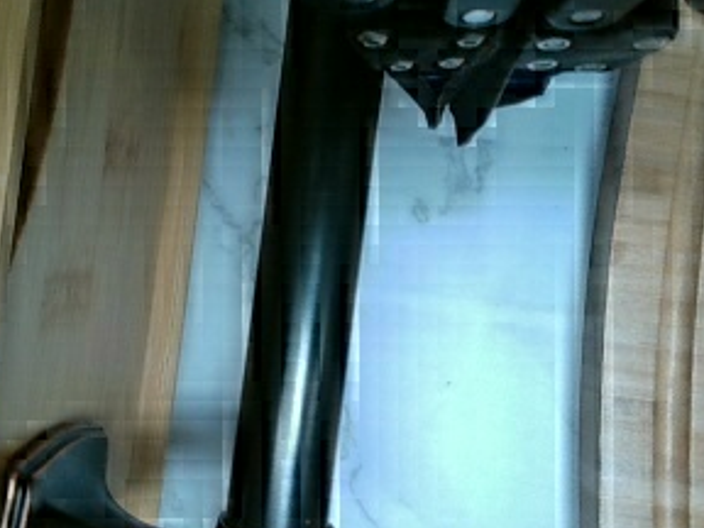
**what is distance between the surface at (441, 385) and the surface at (558, 306)
I need it in mm.**
~42 millimeters

**How far away from the viewer does the surface at (558, 306) sit, in mm?**
Estimated at 231 millimeters.

**Work out how far the surface at (152, 517) is from the surface at (646, 204). I need it in mm.**
My estimate is 174 millimeters.

**How far from the camera would you say the surface at (441, 385) is, in mm?**
About 233 millimeters from the camera.

